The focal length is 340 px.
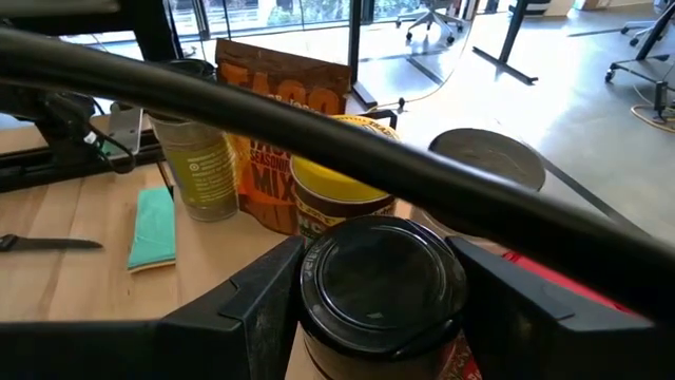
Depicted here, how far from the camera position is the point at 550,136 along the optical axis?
6.909ft

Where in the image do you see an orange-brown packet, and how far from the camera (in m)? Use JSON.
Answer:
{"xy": [270, 176], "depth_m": 0.211}

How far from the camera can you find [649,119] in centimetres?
224.4

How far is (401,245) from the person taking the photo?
0.10 metres

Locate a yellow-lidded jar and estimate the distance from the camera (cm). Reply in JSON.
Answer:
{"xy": [340, 185], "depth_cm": 13.1}

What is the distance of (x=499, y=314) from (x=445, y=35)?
3782 millimetres

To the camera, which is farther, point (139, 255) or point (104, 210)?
point (104, 210)

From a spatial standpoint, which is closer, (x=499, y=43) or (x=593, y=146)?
(x=593, y=146)

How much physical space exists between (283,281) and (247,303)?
0.054 ft

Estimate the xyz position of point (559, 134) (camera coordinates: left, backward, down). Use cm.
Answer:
(-135.1, -211.6, -35.3)

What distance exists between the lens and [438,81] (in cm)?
266.6

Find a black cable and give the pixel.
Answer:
(315,116)

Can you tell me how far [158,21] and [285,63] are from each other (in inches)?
29.69

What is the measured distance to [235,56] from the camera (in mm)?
185

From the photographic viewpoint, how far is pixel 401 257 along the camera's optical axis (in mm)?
95

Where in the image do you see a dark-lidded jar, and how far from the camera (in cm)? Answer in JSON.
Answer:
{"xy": [382, 280], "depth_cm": 9.1}

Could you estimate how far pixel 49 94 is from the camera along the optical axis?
424 mm

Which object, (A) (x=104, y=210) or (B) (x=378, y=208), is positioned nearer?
(B) (x=378, y=208)

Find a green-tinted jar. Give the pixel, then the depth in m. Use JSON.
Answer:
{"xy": [200, 164], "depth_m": 0.214}

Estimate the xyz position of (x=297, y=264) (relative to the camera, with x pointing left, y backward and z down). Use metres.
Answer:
(0.012, -0.094, 0.020)

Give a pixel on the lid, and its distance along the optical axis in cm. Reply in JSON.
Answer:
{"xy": [315, 301], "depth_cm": 8.7}

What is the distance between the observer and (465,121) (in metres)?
2.22

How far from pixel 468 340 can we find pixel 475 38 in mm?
3738
